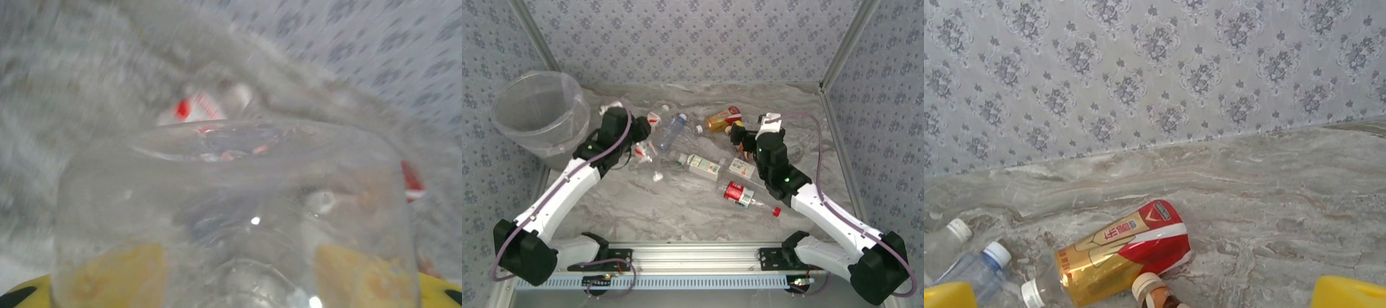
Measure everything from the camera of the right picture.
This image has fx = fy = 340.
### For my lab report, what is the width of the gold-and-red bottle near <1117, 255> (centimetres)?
approximately 6.6 centimetres

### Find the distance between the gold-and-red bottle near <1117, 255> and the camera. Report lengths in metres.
approximately 0.345 metres

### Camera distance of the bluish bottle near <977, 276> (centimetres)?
approximately 39.0 centimetres

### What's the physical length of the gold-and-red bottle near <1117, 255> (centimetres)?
approximately 18.1 centimetres

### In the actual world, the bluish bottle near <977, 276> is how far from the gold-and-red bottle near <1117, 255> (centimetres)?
approximately 17.4 centimetres

